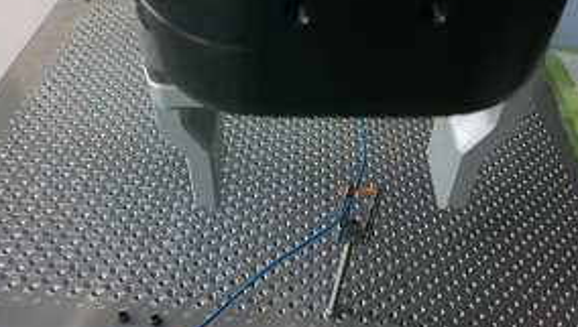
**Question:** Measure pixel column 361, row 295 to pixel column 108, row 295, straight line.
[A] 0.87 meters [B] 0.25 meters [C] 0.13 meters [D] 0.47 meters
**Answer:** B

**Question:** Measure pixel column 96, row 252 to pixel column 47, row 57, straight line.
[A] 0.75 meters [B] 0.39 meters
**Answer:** B

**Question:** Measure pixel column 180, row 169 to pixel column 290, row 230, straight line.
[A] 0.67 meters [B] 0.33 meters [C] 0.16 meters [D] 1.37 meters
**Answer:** C

